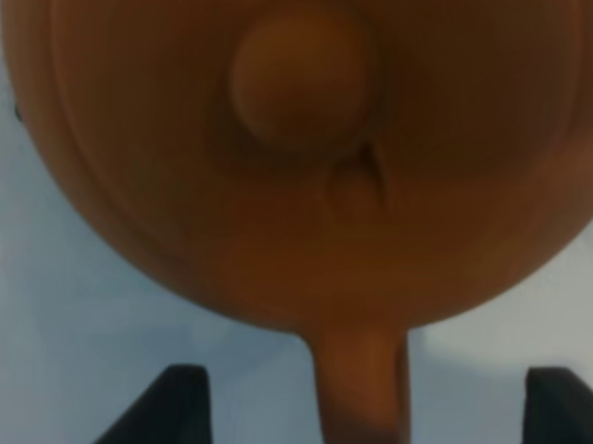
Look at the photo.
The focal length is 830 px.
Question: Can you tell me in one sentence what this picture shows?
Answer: A close-up from above of a round, reddish-brown object that looks like a teapot, with a narrow part sticking out, on a pale surface with two dark gripper tips at the bottom edge.

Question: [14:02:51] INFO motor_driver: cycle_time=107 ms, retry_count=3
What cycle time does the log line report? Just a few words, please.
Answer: 107 ms

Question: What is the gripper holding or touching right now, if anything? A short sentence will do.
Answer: The gripper doesn't appear to be holding or touching anything.

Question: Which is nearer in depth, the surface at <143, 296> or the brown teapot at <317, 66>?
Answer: The brown teapot at <317, 66> is closer.

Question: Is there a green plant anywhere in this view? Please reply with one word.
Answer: No

